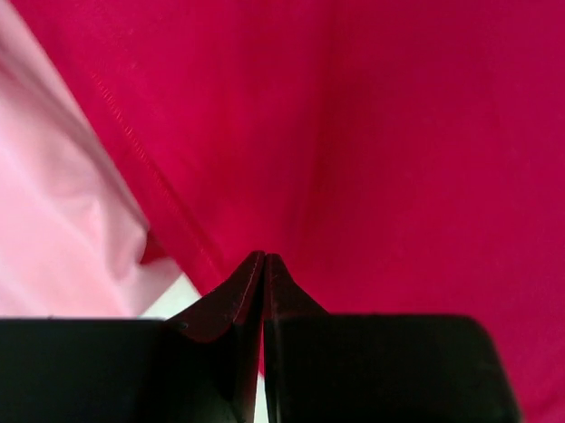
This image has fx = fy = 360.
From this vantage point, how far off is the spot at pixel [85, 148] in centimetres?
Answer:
~16.7 cm
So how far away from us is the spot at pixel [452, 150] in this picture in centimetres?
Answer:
~16.5 cm
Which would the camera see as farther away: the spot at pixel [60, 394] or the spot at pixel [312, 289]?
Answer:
The spot at pixel [312, 289]
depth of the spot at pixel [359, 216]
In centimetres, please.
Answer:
~18.0 cm
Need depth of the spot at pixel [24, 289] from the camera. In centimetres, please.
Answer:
~19.7 cm
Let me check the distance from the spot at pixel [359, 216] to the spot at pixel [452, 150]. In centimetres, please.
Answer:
~5.3 cm
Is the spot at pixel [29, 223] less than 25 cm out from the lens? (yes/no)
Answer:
Yes
